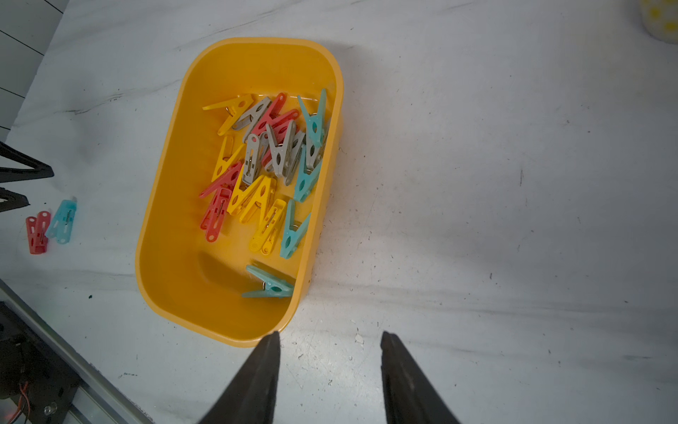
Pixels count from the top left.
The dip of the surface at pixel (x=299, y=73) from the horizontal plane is 82 deg.
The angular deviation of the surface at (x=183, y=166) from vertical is 5 deg.
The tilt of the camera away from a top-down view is 14 deg.
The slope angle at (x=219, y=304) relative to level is 79 deg.
